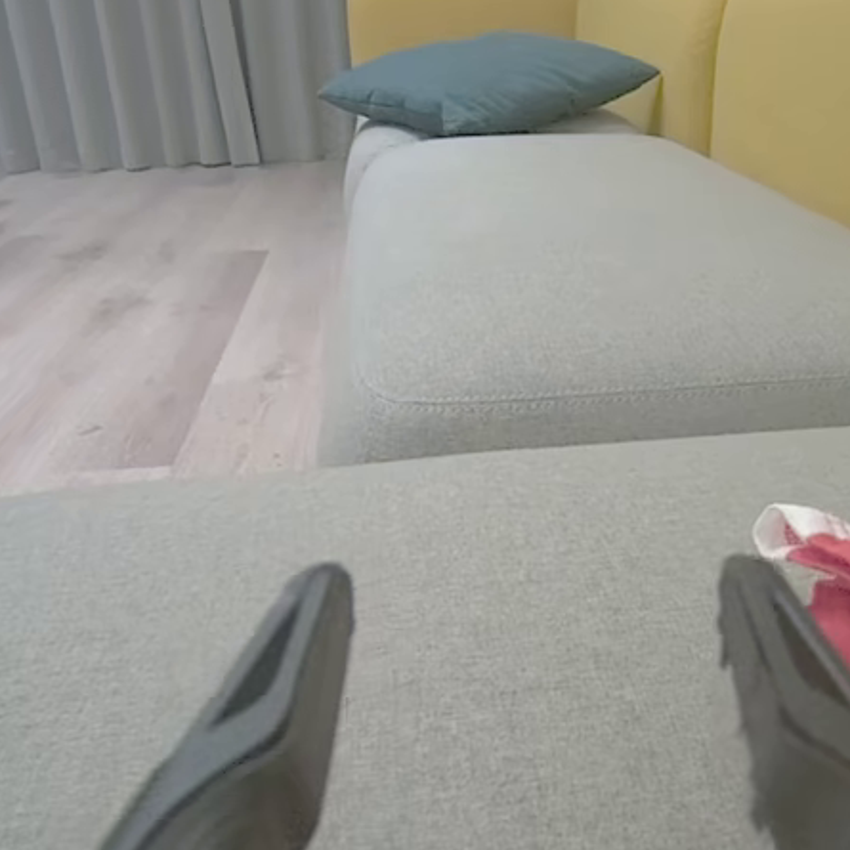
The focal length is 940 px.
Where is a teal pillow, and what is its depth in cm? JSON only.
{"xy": [499, 83], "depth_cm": 161.5}
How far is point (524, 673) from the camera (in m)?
0.309
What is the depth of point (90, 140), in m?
3.397
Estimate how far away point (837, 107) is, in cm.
112.0
